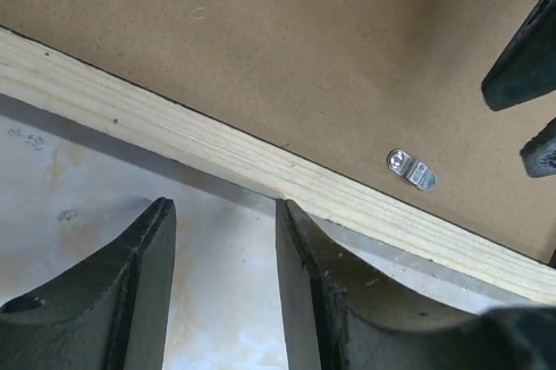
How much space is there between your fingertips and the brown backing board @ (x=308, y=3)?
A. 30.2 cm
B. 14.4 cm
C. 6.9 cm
C
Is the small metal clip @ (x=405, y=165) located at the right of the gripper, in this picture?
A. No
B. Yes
B
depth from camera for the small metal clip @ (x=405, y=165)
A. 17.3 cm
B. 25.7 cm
A
